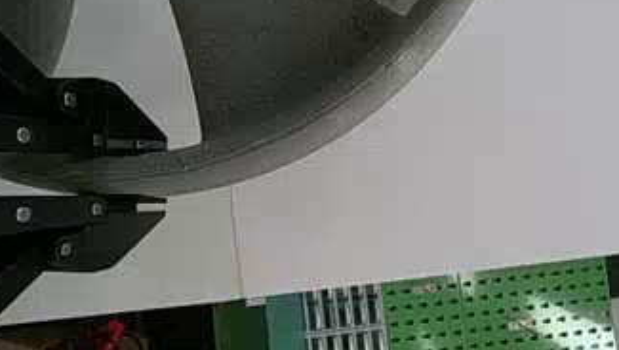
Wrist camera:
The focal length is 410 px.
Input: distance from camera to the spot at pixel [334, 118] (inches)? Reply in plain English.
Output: The photo places the spot at pixel [334, 118] at a depth of 5.0 in.
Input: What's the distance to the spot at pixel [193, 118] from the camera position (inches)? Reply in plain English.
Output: From where the picture was taken, the spot at pixel [193, 118] is about 17.5 in away.
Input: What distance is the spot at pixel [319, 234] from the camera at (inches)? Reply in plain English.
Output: From where the picture was taken, the spot at pixel [319, 234] is about 17.0 in away.
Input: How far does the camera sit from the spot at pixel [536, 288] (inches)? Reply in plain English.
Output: The spot at pixel [536, 288] appears at a camera distance of 50.2 in.
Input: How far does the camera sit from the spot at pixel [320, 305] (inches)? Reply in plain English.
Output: In this image, the depth of the spot at pixel [320, 305] is roughly 44.6 in.
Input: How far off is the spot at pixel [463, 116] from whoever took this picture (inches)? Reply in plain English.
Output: The photo places the spot at pixel [463, 116] at a depth of 17.2 in.
